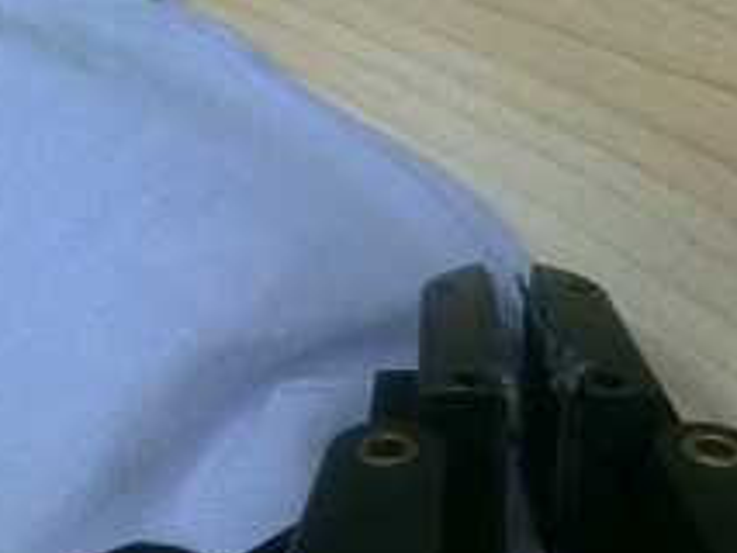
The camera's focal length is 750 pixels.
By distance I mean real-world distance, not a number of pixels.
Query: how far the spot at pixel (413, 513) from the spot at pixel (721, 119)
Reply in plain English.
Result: approx 9.8 cm
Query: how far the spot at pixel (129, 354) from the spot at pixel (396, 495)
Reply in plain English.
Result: approx 4.0 cm
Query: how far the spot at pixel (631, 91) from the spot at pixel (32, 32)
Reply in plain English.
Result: approx 9.7 cm
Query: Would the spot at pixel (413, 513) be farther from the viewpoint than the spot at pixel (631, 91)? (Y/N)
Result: N.
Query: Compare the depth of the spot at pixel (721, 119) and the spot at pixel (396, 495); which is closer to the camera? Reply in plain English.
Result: The spot at pixel (396, 495) is closer.
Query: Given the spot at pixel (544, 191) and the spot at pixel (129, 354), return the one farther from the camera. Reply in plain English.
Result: The spot at pixel (544, 191).
